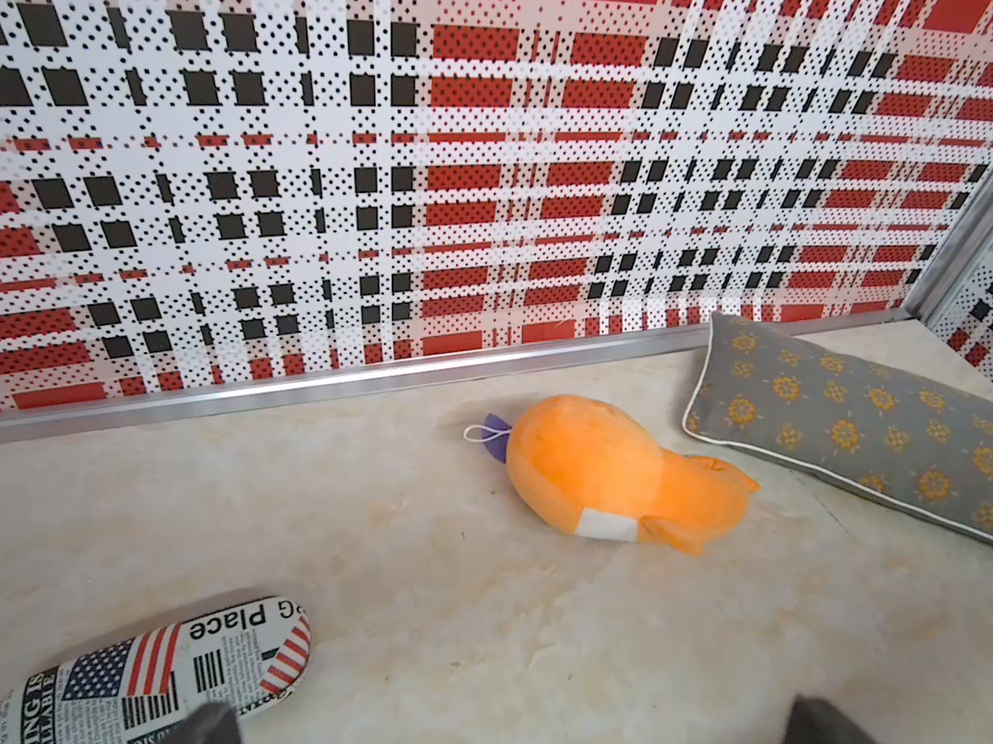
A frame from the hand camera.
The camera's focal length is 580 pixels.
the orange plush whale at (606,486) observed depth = 41.2 cm
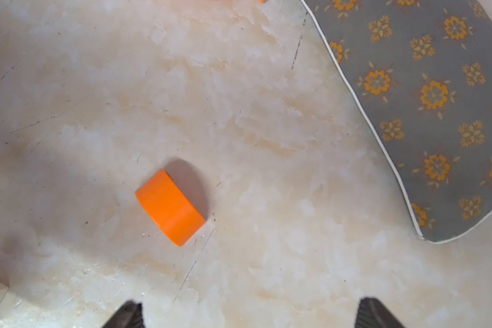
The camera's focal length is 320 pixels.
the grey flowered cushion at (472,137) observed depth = 28.7 cm
